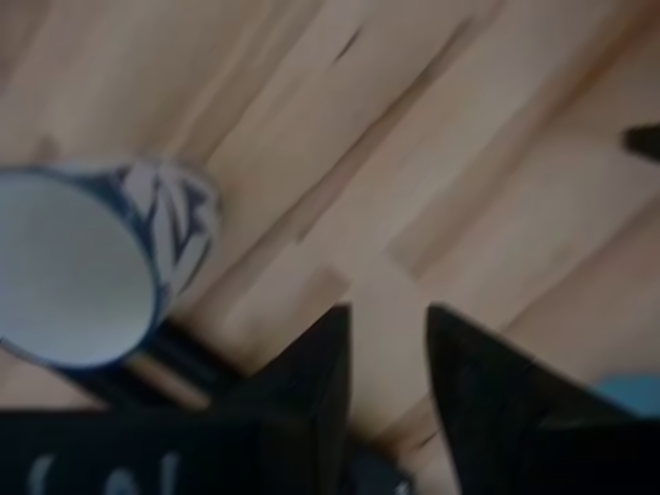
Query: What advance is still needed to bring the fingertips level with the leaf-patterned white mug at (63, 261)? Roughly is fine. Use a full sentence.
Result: The approach-axis offset between the TCP and the leaf-patterned white mug at (63, 261) is 0.06 m.
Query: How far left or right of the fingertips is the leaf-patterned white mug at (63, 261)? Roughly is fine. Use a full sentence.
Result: With respect to the gripper tips, the lateral displacement of the leaf-patterned white mug at (63, 261) is 0.12 m to the left.
